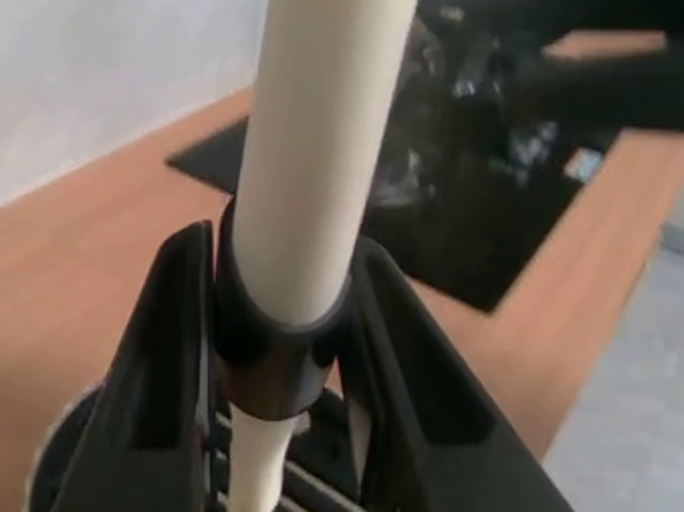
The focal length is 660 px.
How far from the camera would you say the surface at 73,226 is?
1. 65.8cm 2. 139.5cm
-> 1.
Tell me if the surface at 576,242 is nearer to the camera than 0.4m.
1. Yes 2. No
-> 2.
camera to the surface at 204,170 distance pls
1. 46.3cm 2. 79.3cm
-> 2.
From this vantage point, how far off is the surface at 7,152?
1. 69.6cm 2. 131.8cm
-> 1.
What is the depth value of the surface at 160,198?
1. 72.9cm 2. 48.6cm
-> 1.
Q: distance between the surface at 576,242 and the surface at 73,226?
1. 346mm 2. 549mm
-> 2.
